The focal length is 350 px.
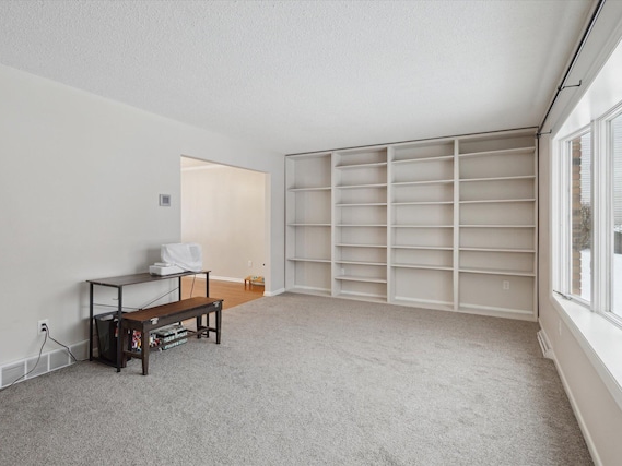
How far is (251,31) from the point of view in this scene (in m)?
2.08

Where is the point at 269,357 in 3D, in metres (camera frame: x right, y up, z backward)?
(-0.36, -1.10, -3.06)

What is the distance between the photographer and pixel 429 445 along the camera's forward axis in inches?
71.7

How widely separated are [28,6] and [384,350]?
3.45m

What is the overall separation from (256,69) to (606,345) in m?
2.79

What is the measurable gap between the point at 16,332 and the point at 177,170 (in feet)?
6.84

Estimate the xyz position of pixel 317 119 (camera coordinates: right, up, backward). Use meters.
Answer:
(0.08, 1.26, -3.83)

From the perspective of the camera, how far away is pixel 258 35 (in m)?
2.13

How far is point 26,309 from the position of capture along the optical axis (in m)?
2.72

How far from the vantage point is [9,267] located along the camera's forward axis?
2604 mm

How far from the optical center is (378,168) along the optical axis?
5.39 meters

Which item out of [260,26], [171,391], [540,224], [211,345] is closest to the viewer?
[260,26]

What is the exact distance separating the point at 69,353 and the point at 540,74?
4411 millimetres

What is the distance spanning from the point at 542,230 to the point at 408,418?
2980mm

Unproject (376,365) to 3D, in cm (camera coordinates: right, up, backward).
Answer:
(55, -111, -288)

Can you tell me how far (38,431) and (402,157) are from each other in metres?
4.91

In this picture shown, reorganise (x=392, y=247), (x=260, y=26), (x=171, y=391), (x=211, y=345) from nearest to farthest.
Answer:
(x=260, y=26) → (x=171, y=391) → (x=211, y=345) → (x=392, y=247)

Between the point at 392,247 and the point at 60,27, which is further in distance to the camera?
the point at 392,247

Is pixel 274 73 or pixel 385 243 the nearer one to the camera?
pixel 274 73

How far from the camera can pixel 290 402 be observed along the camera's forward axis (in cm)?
228

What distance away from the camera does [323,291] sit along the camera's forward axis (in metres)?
5.83

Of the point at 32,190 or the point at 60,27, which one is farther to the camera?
the point at 32,190

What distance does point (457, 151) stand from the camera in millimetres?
4559
